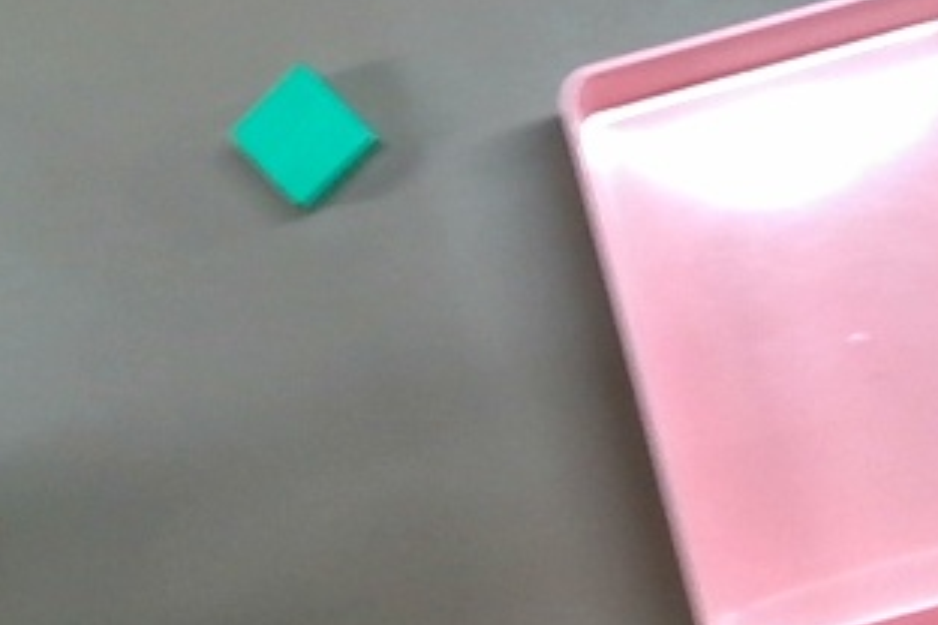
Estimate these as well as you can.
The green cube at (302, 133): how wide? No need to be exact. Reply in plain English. About 53 mm.
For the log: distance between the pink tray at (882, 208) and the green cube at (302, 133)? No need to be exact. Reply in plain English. Close to 291 mm.
